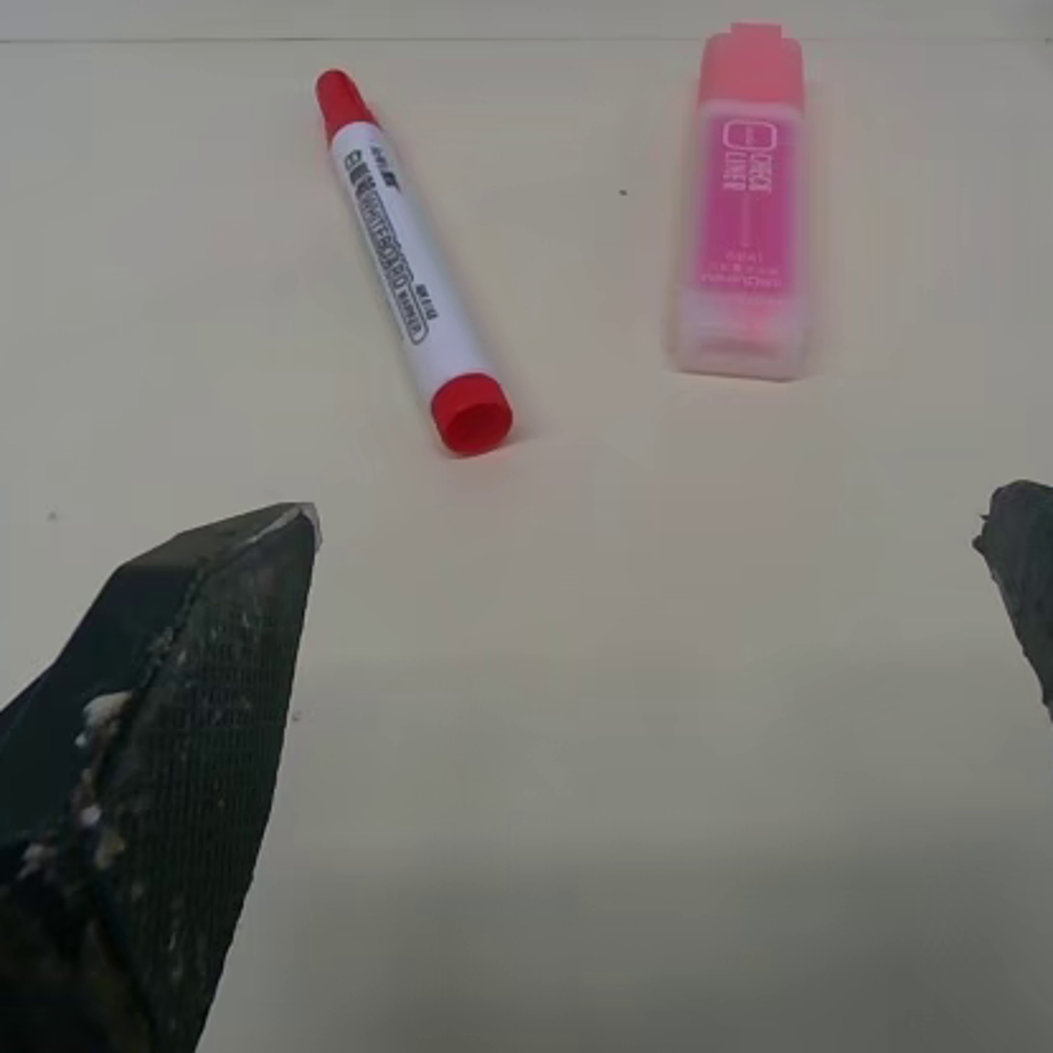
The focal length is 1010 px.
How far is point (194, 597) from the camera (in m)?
0.073
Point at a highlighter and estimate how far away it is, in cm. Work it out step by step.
Pixel: (744, 280)
Endpoints: (694, 196), (805, 205)
Span in the image = sqrt((805 - 694)^2 + (205 - 196)^2) = 111 px
Physical span: about 2.3 cm
Distance = focal length * physical span / span in the image = 1010 * 2.3 / 111 = 20.9 cm
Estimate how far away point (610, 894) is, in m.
0.119
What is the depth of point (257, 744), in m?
0.084
